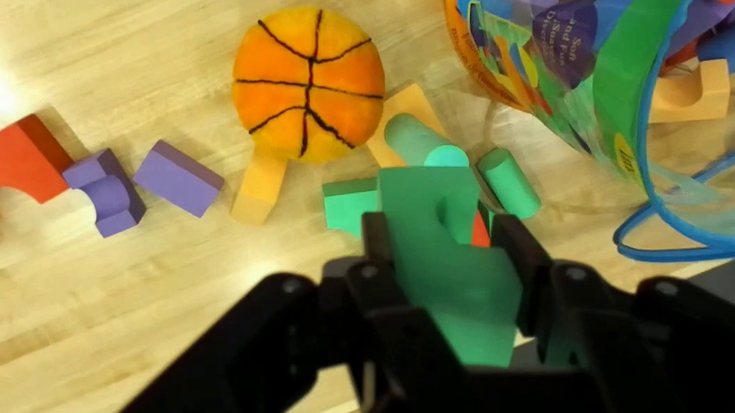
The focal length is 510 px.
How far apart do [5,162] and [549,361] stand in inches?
20.00

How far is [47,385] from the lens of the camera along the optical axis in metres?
0.598

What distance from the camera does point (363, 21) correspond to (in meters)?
0.493

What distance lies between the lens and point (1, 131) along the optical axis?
17.62 inches

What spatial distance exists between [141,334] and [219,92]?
301mm

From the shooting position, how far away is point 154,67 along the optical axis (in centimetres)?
47.9

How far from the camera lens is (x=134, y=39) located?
0.466 metres

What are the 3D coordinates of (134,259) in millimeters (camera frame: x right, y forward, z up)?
(-254, 552, -58)

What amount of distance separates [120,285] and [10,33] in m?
0.273

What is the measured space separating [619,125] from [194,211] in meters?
0.380

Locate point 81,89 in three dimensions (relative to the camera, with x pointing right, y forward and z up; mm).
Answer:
(-272, 476, 111)

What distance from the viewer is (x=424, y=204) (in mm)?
176

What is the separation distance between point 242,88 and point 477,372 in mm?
373

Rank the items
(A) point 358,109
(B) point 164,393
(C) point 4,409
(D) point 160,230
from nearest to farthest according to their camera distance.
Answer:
(B) point 164,393
(A) point 358,109
(D) point 160,230
(C) point 4,409

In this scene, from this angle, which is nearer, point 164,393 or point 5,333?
point 164,393

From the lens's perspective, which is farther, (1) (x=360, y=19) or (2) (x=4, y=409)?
(2) (x=4, y=409)

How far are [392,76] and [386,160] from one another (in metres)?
0.086

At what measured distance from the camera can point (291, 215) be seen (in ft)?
1.838

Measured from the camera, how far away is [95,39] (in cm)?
46.1

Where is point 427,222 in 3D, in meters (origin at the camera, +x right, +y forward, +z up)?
(0.020, 0.168, -0.005)

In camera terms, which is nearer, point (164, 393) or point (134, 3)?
point (164, 393)

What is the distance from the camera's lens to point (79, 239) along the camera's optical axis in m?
0.535

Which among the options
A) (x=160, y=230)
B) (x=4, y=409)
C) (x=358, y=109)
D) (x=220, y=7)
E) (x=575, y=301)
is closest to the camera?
(x=575, y=301)
